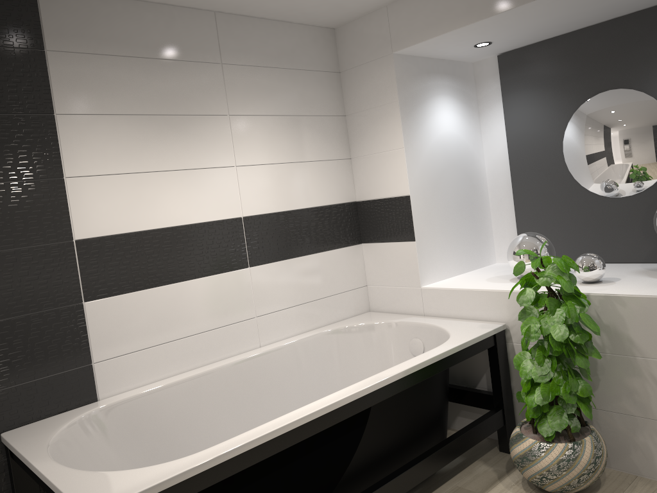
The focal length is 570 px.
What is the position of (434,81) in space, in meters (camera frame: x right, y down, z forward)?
(0.67, -0.92, 3.60)

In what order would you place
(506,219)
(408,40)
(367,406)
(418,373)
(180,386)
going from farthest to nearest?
1. (506,219)
2. (408,40)
3. (180,386)
4. (418,373)
5. (367,406)

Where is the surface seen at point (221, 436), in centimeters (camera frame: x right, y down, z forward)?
(-53, 104, 283)

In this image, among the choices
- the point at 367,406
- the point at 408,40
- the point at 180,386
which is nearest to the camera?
the point at 367,406

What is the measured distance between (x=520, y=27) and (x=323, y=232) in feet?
5.30

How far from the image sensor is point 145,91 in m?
2.78

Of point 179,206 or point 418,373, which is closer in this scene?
point 418,373

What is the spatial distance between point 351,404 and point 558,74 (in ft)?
7.95

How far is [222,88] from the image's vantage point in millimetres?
3082

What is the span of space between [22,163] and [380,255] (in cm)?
208

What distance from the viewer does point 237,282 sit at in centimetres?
308

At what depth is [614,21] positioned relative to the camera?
3.20 m

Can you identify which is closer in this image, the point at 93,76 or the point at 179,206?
the point at 93,76

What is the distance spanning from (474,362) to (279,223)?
4.45ft

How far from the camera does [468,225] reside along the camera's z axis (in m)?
3.77

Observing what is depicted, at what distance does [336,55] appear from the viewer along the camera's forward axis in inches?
144

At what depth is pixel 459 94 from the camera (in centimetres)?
378

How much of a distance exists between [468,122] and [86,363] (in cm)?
274

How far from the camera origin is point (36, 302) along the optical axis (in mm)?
2411

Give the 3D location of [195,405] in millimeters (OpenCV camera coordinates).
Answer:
(-648, 863, 2766)

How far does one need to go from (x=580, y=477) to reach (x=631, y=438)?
392 millimetres

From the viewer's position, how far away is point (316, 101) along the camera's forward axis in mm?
3532

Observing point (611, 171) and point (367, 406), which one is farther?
point (611, 171)
